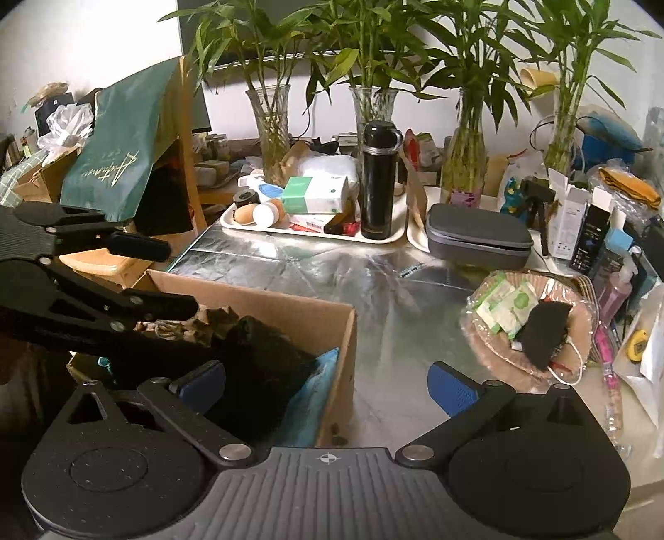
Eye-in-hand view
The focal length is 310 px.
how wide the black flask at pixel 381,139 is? ~6.3 centimetres
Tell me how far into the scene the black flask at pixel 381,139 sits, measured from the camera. ~49.1 centimetres
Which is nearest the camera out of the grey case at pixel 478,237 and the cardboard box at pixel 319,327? the cardboard box
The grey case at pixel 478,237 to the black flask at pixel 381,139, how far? ~23.7 centimetres
